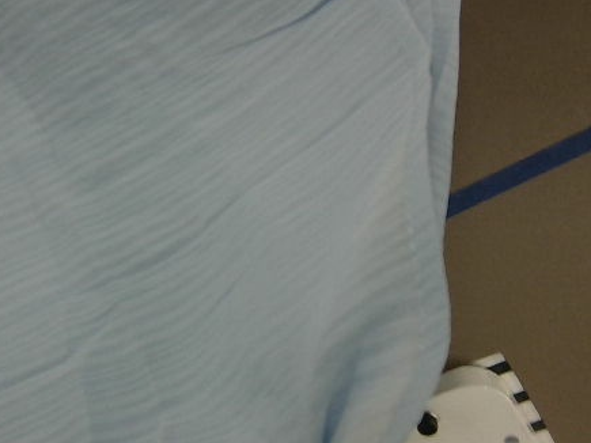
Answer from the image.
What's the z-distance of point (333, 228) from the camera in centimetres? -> 25.4 centimeters
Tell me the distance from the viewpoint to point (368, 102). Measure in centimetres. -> 26.1 centimeters
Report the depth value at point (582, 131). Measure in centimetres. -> 26.1 centimeters
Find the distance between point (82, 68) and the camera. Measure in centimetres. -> 27.0 centimeters
